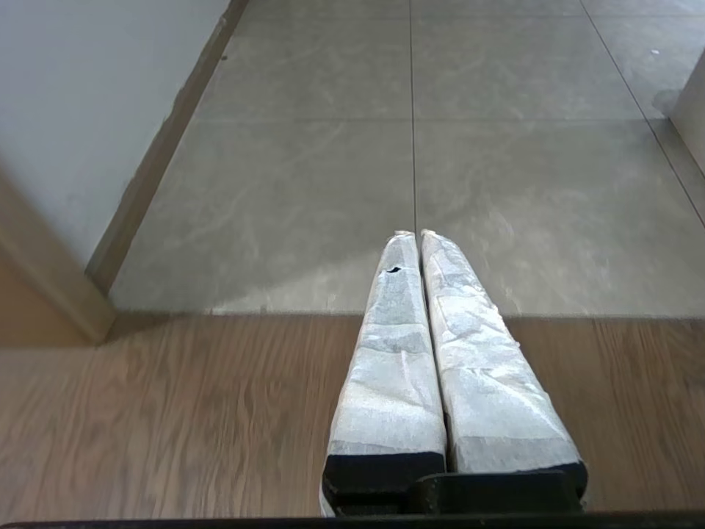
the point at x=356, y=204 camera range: 1.07 metres.
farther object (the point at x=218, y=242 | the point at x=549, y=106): The point at x=549, y=106.
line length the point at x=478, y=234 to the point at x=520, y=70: 0.69 metres.
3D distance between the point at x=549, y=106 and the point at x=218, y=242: 0.93 metres.
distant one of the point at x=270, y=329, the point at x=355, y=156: The point at x=355, y=156.
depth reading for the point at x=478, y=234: 0.99 metres.
